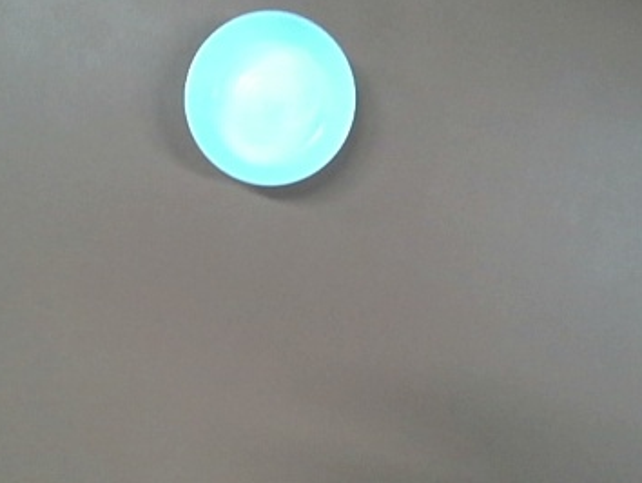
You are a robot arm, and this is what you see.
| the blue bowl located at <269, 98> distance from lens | 53.0 cm |
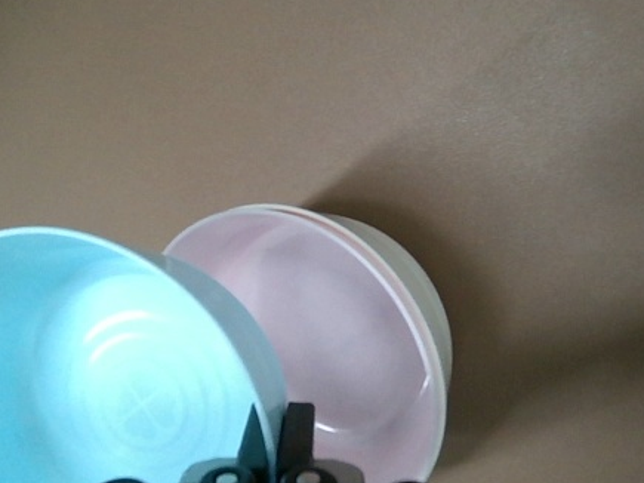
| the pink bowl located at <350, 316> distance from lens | 23.0 cm |
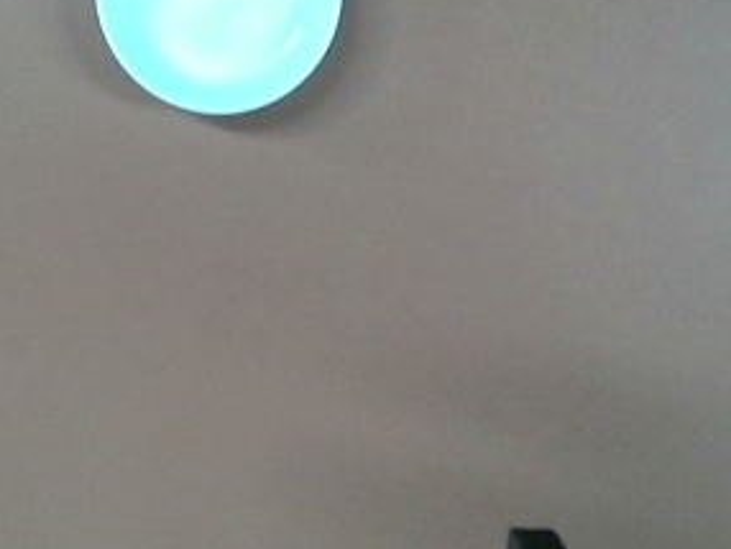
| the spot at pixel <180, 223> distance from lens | 53.4 cm |
